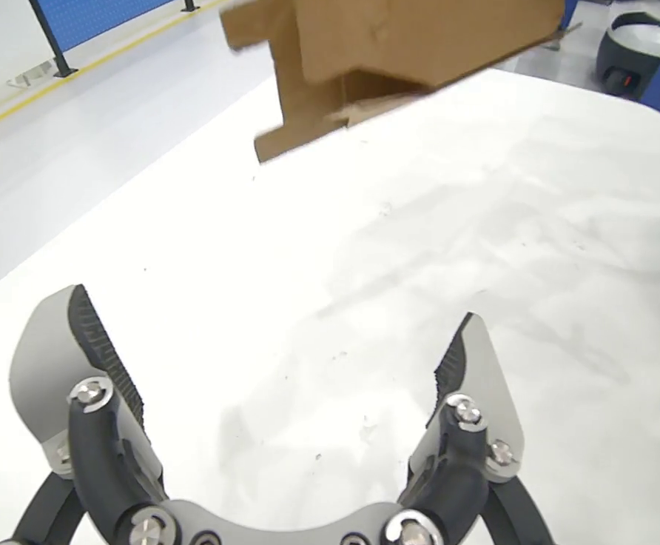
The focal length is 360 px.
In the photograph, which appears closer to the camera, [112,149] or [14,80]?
[112,149]

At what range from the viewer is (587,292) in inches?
13.46

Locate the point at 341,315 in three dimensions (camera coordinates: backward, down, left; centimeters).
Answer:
(-31.7, 3.8, -1.0)

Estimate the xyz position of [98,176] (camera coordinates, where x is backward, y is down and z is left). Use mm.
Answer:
(-1615, -478, 1125)

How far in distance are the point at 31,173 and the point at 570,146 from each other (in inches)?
85.71

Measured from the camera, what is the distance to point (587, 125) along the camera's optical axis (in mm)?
531

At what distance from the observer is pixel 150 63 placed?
8.137 feet

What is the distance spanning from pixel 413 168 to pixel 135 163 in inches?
66.45

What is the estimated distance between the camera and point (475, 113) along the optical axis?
1.796 ft

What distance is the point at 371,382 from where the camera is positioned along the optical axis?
277 mm

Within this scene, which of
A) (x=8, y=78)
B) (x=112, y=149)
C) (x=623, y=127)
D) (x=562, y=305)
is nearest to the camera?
(x=562, y=305)

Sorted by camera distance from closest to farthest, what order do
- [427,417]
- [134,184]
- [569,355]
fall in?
[427,417] → [569,355] → [134,184]

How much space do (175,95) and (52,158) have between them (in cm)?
83.1

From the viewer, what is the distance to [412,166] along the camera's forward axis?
0.464 metres

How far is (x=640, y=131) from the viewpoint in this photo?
20.64 inches

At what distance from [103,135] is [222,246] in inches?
79.49

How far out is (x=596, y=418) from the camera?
26.5cm

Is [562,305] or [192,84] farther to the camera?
[192,84]

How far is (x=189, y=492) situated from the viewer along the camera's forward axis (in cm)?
21.7

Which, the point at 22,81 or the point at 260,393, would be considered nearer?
the point at 260,393

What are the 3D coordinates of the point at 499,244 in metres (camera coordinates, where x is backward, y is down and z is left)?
(-0.377, -0.027, -0.167)

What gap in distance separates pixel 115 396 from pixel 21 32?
10.583 ft

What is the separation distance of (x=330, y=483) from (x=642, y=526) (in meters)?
0.200
